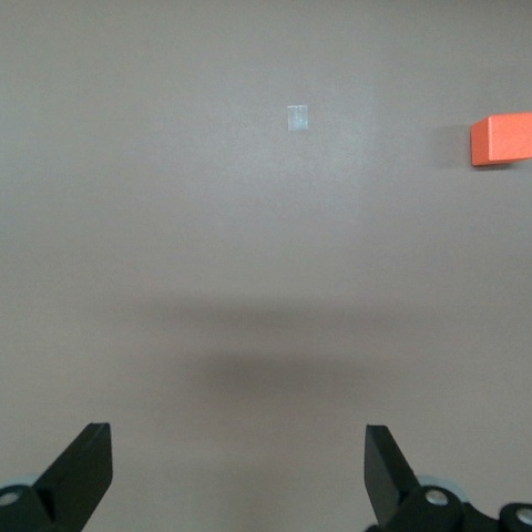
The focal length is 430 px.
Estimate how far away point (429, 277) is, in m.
0.54
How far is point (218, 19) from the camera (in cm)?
51.4
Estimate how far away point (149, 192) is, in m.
0.55
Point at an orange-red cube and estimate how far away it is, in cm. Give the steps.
Location: (503, 137)
Edges: (500, 114), (505, 162)
Apparent size = sqrt((505 - 500)**2 + (162 - 114)**2) = 48 px
Physical size ~ 5.3 cm
Depth = focal length * physical size / apparent size = 430 * 5.3 / 48 = 47.5 cm
